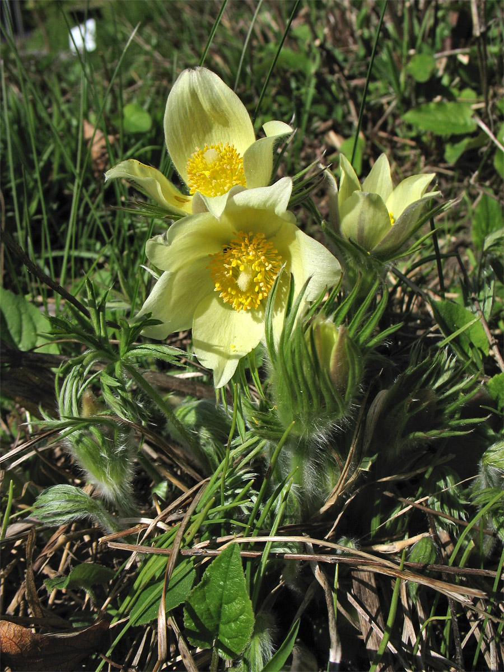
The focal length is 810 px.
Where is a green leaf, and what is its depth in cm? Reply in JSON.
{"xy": [220, 607], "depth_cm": 22.0}
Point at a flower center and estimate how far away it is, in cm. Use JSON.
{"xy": [245, 270], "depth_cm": 23.3}
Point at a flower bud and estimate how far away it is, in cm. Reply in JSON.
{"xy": [377, 209], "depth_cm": 22.5}
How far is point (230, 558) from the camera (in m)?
0.219
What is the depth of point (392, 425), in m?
0.245
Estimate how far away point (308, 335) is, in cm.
20.8
